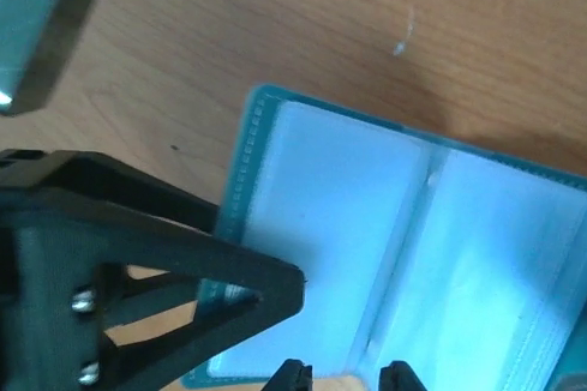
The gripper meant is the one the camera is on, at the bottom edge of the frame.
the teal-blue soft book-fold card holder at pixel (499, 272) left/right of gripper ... right
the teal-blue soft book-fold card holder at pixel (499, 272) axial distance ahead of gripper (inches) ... 1.9
